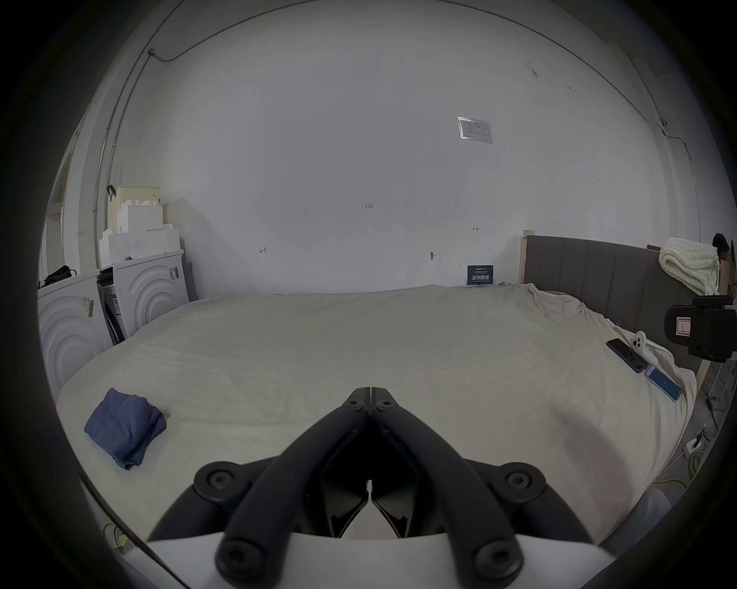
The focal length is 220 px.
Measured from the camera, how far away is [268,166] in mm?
1041

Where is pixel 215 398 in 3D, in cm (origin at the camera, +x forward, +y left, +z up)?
(34.0, 31.6, -21.2)

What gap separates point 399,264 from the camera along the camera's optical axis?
118.3 cm

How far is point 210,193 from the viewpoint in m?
1.074

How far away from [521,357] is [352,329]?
0.487 meters

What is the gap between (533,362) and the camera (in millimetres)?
411

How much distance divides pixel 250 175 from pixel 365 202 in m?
0.726

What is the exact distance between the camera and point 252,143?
0.994 metres

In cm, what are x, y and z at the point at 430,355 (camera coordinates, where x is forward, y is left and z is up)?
(50.1, -14.6, -14.6)

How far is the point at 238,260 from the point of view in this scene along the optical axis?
119.1 centimetres

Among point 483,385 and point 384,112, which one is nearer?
point 483,385

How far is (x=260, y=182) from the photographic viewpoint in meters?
1.067

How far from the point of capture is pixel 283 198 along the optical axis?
109.4 cm

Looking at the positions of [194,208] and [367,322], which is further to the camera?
[194,208]

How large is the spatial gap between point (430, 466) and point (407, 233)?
3.840 ft

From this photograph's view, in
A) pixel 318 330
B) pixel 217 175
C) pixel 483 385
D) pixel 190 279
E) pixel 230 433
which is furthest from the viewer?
pixel 190 279

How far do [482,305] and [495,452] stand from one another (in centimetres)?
67.2

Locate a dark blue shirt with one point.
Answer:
[124,428]
